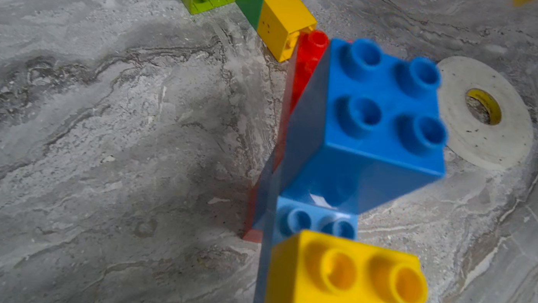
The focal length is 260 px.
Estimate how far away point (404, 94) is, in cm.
6.7
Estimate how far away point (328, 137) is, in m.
0.06
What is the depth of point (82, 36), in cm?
20.9
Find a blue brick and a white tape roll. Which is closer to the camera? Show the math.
Blue brick: pixel (366, 142), depth ≈ 6.1 cm
White tape roll: pixel (494, 145), depth ≈ 24.7 cm
Compare the depths: 6.1 < 24.7
Closer to the camera: blue brick
